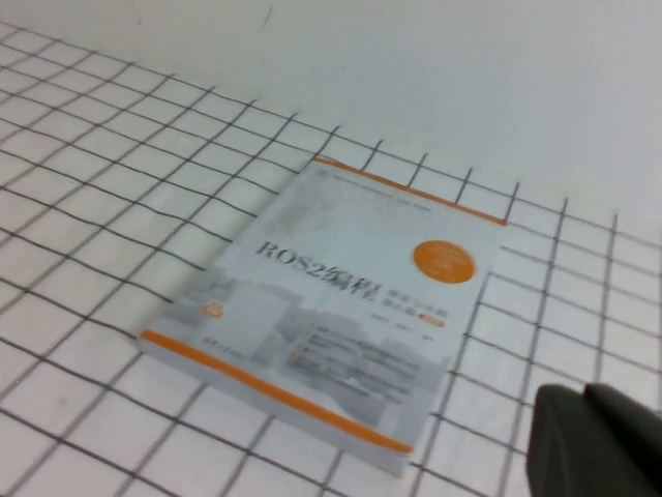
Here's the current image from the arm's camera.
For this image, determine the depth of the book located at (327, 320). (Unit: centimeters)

43.6 centimeters

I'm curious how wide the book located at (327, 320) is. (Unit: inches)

7.3 inches

